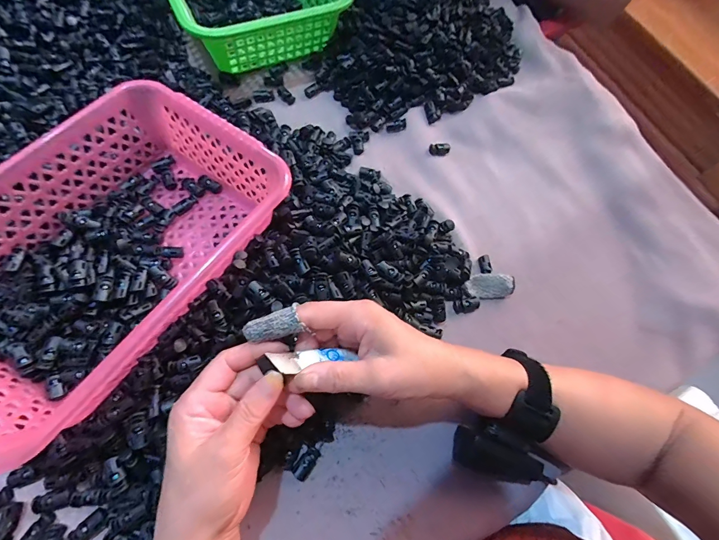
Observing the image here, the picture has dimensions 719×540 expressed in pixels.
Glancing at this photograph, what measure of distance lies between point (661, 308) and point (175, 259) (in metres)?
0.529

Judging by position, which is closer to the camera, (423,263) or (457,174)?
(423,263)

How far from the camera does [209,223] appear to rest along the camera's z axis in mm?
377

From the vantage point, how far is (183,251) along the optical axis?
0.360m

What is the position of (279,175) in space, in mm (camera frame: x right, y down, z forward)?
(-73, -87, 316)

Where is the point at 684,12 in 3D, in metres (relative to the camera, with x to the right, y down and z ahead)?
(1.262, -1.002, 1.333)

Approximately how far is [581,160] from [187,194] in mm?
510

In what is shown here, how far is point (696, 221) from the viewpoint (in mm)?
442

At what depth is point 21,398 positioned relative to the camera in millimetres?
278

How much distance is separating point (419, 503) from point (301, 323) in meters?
0.197

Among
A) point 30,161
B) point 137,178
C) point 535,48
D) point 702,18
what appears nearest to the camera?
point 30,161

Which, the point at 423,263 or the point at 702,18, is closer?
the point at 423,263

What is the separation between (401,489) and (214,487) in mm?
165

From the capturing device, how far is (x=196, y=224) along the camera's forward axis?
0.375 meters

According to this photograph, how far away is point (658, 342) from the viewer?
1.239 feet

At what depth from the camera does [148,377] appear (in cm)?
29.4

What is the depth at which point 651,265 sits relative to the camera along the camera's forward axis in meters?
0.409

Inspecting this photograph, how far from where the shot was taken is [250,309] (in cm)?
31.3

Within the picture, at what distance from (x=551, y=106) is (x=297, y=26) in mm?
366

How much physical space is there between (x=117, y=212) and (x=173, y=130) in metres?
0.107

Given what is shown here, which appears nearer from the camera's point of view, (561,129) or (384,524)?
(384,524)

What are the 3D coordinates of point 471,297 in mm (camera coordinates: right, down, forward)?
(124, 30, 377)

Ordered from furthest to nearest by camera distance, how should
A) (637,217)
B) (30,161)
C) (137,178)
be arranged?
(637,217) > (137,178) > (30,161)
